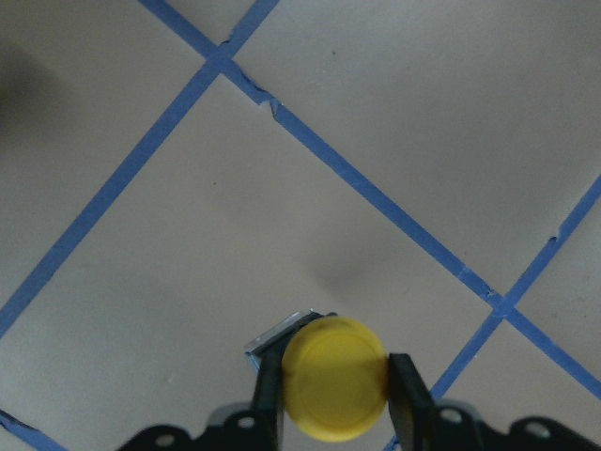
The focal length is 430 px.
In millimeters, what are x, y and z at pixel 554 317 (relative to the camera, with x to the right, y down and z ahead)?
(168, 64, 293)

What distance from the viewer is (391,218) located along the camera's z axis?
0.272 metres

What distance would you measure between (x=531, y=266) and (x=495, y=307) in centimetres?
3.7

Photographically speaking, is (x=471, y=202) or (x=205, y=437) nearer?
(x=205, y=437)

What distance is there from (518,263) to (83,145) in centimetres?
27.9

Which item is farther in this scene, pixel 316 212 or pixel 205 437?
pixel 316 212

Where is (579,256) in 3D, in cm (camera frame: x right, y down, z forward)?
(18.6, 2.3, 29.3)

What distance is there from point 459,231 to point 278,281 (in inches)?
4.74

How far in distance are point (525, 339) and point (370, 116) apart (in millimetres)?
181

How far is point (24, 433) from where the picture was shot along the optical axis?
248 mm

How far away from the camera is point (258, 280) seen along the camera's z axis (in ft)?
0.861

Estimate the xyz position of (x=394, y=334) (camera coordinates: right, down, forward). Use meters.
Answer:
(0.057, 0.072, 0.277)

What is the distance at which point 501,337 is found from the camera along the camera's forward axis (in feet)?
0.945

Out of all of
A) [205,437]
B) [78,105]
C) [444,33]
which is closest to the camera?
[205,437]

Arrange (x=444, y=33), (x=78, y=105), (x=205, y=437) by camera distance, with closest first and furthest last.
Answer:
(x=205, y=437) → (x=78, y=105) → (x=444, y=33)

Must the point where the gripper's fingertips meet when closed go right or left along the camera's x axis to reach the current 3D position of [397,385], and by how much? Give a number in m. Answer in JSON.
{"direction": "right", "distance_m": 0.020}

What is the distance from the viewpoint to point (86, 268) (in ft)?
0.814

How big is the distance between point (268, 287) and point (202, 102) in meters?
0.116

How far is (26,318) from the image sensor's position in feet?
0.803

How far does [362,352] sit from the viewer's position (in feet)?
0.495

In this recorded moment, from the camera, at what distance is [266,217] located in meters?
0.261

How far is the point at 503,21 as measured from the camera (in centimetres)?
27.5

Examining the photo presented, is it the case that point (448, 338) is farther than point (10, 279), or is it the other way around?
point (448, 338)

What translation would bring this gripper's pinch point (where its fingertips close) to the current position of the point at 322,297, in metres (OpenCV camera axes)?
(-0.001, -0.014, 0.109)

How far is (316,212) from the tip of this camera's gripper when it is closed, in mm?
125

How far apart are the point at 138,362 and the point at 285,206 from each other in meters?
0.126

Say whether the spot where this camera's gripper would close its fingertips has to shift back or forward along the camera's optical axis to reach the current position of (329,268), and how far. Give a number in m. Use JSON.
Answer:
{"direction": "forward", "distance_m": 0.109}
